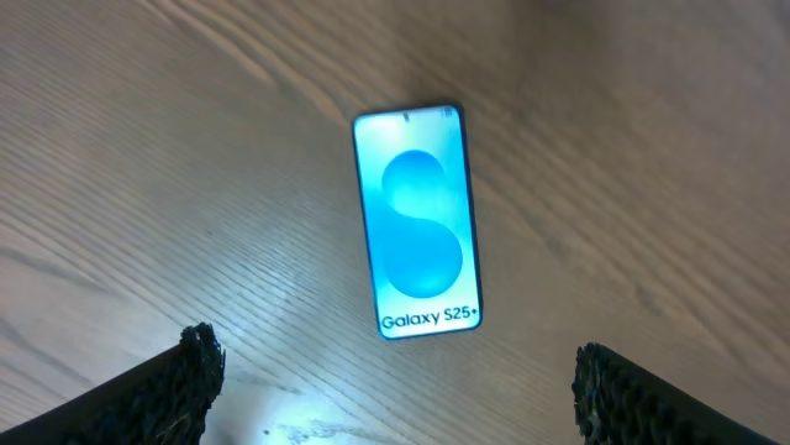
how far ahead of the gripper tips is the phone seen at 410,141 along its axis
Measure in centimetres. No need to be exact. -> Something like 20 centimetres.
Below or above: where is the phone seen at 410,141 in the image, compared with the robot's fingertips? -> The phone seen at 410,141 appears above the robot's fingertips in the image.
